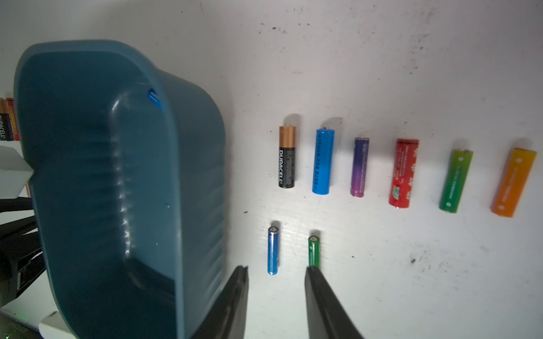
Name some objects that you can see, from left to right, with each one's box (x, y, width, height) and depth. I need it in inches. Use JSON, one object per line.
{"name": "blue battery", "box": [268, 226, 11, 49], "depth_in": 6.9}
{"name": "black and copper battery", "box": [279, 125, 17, 63], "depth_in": 5.9}
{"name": "green battery", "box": [308, 236, 12, 31], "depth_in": 6.6}
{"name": "blue battery", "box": [312, 128, 23, 67], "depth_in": 5.7}
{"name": "purple battery", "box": [351, 137, 18, 60], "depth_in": 5.6}
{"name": "red battery", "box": [389, 139, 30, 69], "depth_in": 5.2}
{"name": "green battery", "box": [439, 149, 34, 64], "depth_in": 5.1}

